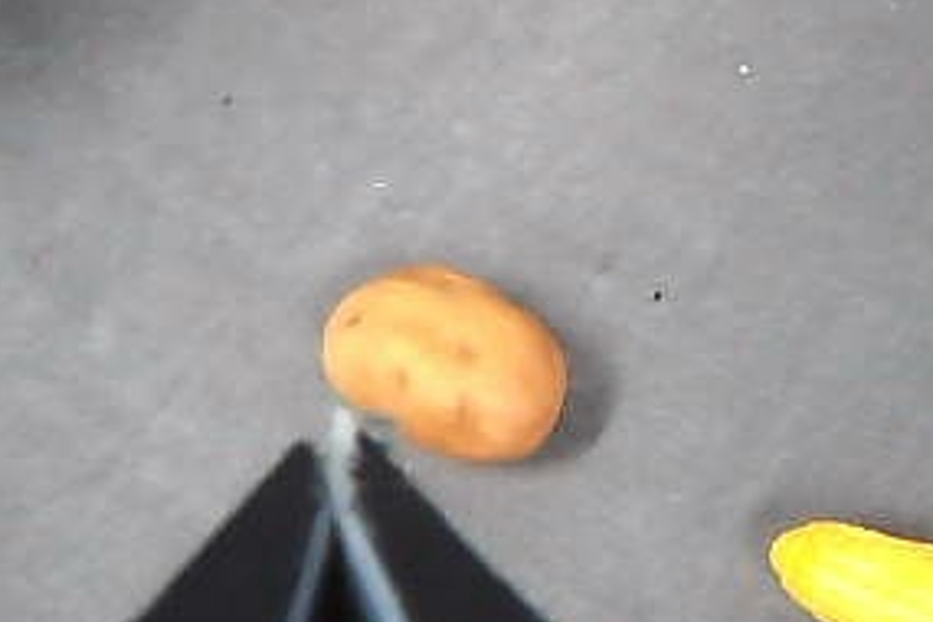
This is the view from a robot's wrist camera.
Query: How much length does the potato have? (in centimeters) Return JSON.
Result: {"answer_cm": 8.7}
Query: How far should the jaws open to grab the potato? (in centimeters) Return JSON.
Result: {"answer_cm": 6.0}
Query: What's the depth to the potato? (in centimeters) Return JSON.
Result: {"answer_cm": 50.9}
